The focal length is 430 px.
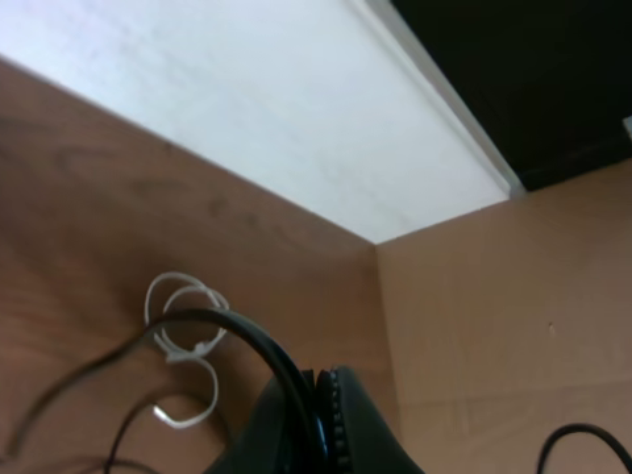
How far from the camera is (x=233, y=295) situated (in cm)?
68.9

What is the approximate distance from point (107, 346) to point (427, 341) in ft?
2.366

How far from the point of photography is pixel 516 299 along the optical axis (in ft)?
3.008

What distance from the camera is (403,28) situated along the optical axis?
57.1cm

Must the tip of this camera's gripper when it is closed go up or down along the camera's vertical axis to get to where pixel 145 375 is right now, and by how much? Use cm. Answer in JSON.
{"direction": "down", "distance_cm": 13.9}

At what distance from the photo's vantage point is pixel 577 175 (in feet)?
3.010

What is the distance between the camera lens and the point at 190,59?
0.542 m

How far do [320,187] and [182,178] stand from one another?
0.288 metres

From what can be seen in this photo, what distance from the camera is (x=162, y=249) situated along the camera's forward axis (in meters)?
0.609

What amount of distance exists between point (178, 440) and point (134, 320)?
16.1 centimetres

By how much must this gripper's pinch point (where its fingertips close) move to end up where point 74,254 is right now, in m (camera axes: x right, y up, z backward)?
(-0.286, 0.013, -0.410)

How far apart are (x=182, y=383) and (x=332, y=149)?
1.457 ft

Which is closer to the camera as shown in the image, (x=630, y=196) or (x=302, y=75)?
(x=302, y=75)

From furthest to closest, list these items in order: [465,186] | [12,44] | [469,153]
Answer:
[465,186] > [469,153] > [12,44]

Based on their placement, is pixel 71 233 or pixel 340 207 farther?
pixel 340 207

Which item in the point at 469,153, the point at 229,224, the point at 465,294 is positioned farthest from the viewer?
the point at 465,294

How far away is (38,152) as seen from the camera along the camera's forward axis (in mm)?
509

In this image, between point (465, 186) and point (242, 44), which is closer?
point (242, 44)

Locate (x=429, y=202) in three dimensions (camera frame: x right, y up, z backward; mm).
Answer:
(258, 79, -970)

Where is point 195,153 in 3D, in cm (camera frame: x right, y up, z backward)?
(-20.2, 14.0, -71.8)

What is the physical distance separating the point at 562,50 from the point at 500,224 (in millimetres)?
384

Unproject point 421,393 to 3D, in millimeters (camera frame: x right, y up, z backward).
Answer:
(242, -356, -975)

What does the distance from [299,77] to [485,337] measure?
0.683 meters

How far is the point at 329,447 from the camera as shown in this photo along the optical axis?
3.04 inches

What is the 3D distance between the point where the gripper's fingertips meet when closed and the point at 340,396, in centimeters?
2.0

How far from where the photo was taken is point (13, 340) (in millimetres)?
430

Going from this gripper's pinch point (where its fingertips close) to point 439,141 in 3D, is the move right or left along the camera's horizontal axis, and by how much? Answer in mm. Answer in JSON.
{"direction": "right", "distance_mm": 220}
